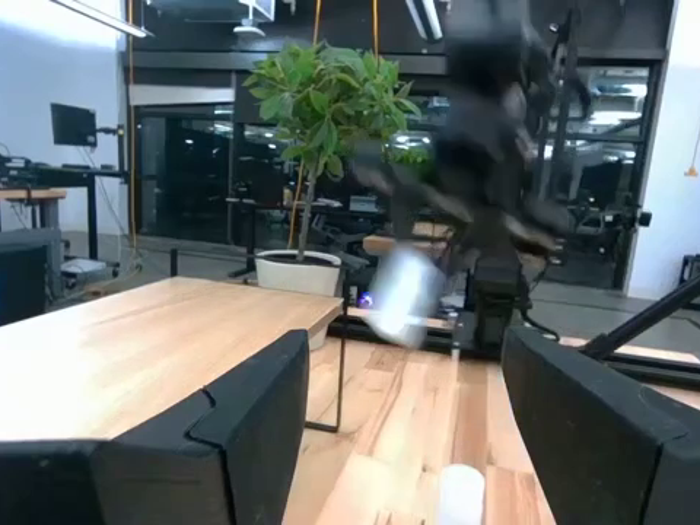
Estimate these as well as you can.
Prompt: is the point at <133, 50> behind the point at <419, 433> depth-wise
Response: Yes

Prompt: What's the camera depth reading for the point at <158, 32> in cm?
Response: 446 cm

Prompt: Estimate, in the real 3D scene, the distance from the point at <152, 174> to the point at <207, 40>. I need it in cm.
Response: 135 cm

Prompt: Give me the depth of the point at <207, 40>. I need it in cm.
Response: 438 cm

